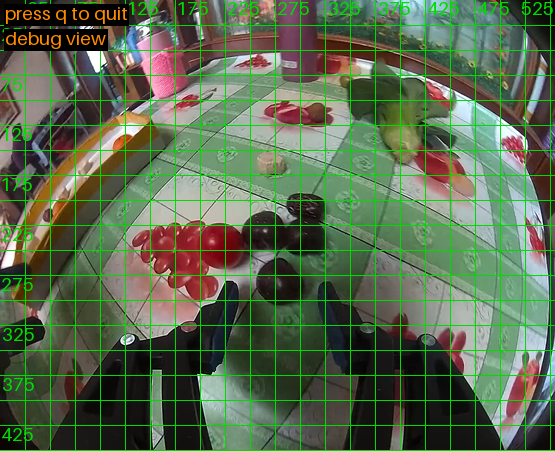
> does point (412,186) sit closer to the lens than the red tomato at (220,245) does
nope
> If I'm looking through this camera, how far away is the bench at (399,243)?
139 mm
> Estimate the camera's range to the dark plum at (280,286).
112 mm
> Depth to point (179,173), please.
195 mm
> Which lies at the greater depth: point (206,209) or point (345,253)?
point (206,209)
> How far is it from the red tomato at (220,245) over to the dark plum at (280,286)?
41 mm
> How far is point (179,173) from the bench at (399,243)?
209 mm
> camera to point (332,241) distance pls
144 mm
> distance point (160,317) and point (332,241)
133 mm
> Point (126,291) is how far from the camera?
137 mm
